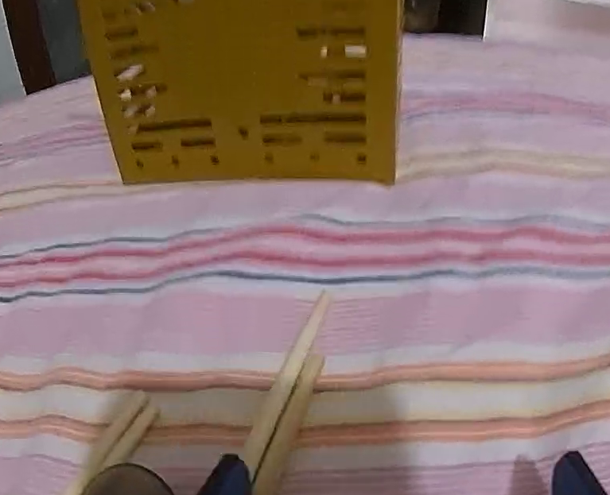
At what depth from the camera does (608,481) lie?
10.5cm

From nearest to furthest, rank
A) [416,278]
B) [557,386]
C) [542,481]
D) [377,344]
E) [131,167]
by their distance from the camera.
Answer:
[542,481] < [557,386] < [377,344] < [416,278] < [131,167]

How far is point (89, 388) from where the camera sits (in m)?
0.155

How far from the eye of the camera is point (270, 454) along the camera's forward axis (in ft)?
0.429

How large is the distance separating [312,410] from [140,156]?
6.89 inches

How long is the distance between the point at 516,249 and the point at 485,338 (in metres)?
0.050

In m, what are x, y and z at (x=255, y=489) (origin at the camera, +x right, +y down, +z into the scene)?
(-0.016, 0.065, 0.123)

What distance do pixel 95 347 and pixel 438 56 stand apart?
31.9cm

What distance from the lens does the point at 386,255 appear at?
0.187m

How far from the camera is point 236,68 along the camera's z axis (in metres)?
0.213

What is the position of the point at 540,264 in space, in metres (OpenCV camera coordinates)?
(0.091, 0.005, 0.174)

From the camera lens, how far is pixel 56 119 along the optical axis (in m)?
0.361

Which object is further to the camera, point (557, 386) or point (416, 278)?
point (416, 278)

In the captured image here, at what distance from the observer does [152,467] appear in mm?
131

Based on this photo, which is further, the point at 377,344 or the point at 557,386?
the point at 377,344

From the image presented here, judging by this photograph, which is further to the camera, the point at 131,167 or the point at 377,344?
the point at 131,167

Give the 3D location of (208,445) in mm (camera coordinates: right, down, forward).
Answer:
(-30, 57, 135)

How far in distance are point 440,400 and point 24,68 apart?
75.87 inches

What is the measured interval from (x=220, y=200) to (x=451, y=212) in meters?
0.105

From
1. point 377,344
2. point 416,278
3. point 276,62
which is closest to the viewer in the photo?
point 377,344

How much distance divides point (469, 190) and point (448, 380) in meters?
0.105

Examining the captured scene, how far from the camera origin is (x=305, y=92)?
0.215 m

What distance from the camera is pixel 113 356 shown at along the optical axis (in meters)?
0.165
